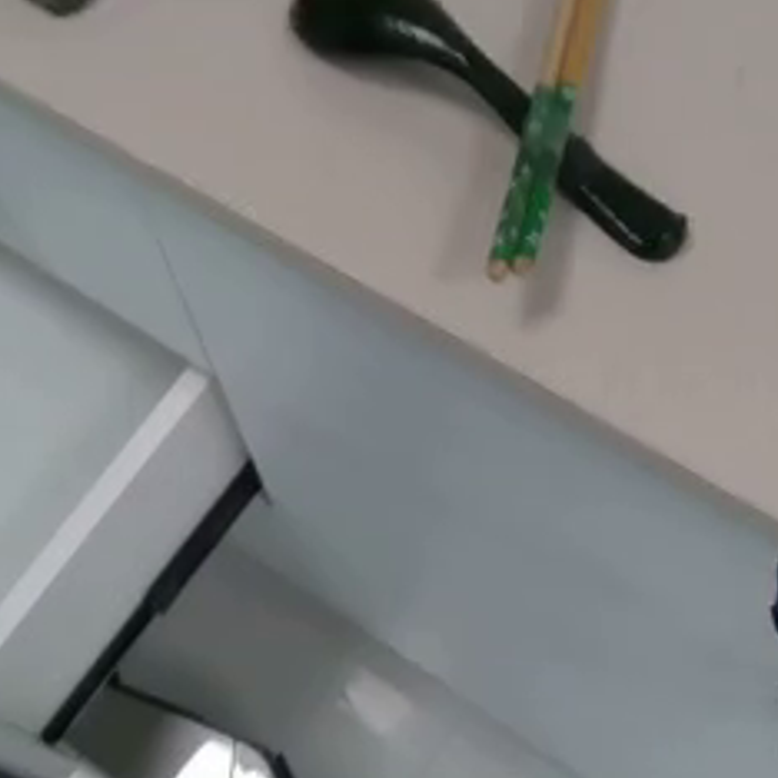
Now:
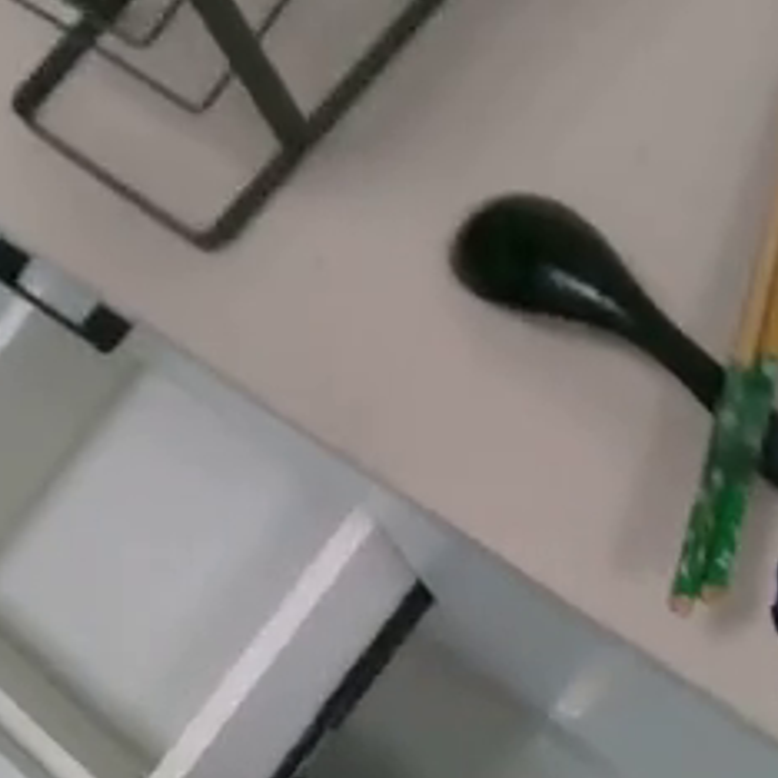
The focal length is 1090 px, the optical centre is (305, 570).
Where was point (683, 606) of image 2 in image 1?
[498, 272]
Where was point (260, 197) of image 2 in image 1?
out of view
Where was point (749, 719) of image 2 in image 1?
[555, 390]
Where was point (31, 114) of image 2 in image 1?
out of view
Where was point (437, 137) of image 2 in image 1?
out of view
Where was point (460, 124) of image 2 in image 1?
out of view
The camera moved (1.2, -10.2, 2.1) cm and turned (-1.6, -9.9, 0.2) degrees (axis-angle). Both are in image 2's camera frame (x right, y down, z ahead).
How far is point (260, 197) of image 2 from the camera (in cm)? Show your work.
Match in image 1: out of view, so can't triangulate
Depth by eye ≈ 36.7 cm
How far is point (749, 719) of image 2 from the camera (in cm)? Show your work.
Match in image 1: (555, 390)
Lens distortion: small
With the camera's turn undone = (555, 390) rotated by (1.6, 9.9, -0.2) degrees = (765, 346)
Shift in y = 346 - 719 = -373 px
Pixels from centre = 346 - 570 = -224 px
Depth = (focal length · move down - pixels from centre · move ahead) / shift = (1090 · (-10.2) - (-224) · 2.1) / (-373) = (-11118 - (-470.4)) / (-373) = -10647.6 / (-373) = 28.5 cm
